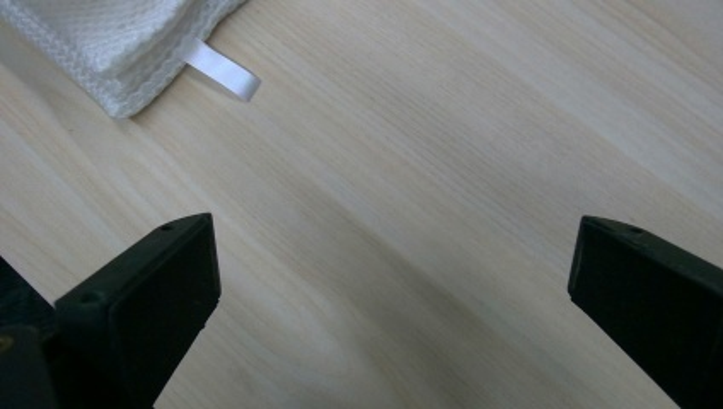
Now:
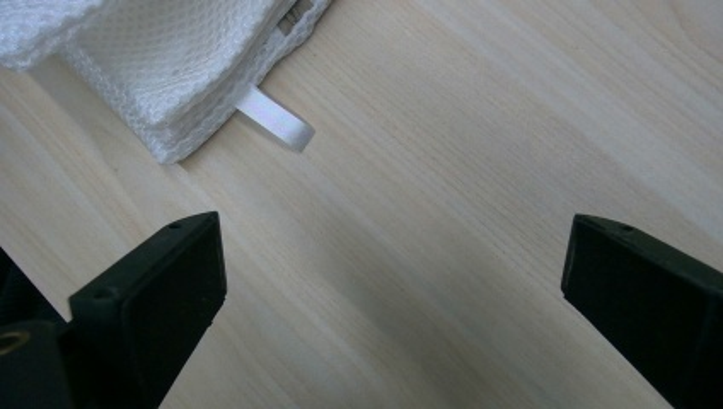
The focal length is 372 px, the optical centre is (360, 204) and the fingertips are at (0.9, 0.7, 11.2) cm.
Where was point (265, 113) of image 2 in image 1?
[214, 66]
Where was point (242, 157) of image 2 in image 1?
[194, 110]
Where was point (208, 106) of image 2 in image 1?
[157, 59]
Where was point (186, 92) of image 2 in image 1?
[131, 41]
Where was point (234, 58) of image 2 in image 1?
[177, 10]
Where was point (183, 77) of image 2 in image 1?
[128, 28]
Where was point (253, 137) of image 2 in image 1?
[203, 91]
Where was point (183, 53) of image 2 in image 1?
[129, 8]
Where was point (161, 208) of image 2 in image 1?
[116, 164]
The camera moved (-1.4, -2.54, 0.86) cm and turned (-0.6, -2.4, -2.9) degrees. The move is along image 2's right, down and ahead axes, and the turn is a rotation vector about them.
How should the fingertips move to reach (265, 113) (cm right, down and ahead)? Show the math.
Same point in image 1: (214, 66)
Lens distortion: small
Without the rotation = (214, 66) rotated by (0.6, 2.4, 2.9) degrees = (238, 57)
Parallax in y = 57 - 113 = -56 px
Pixels from centre = 57 - 204 = -147 px
Depth = (focal length * move down - pixels from centre * move ahead) / parallax = (372 * (-2.54) - (-147) * 0.86) / (-56) = (-944.88 - (-126.42)) / (-56) = -818.46 / (-56) = 14.6 cm
Right of the camera = (x - centre x) * depth / focal length = (265 - 360) * 14.6 / 372 = -3.7 cm
Down from the camera = (y - centre y) * depth / focal length = (113 - 204) * 14.6 / 372 = -3.6 cm
Offset = (right, down, depth) - fingertips = (-3.7, -3.6, 14.6) - (0.9, 0.7, 11.2) = (-4.6, -4.3, 3.4) cm
Would the fingertips close on that exact spot? no
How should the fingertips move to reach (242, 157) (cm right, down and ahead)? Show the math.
Same point in image 1: (194, 110)
Lens distortion: small
Without the rotation = (194, 110) rotated by (0.6, 2.4, 2.9) degrees = (217, 100)
Parallax in y = 100 - 157 = -57 px
Pixels from centre = 100 - 204 = -104 px
Depth = (focal length * move down - pixels from centre * move ahead) / parallax = (372 * (-2.54) - (-104) * 0.86) / (-57) = (-944.88 - (-89.44)) / (-57) = -855.44 / (-57) = 15.0 cm
Right of the camera = (x - centre x) * depth / focal length = (242 - 360) * 15.0 / 372 = -4.8 cm
Down from the camera = (y - centre y) * depth / focal length = (157 - 204) * 15.0 / 372 = -1.9 cm
Offset = (right, down, depth) - fingertips = (-4.8, -1.9, 15.0) - (0.9, 0.7, 11.2) = (-5.7, -2.6, 3.8) cm
Would the fingertips close on that exact spot? no
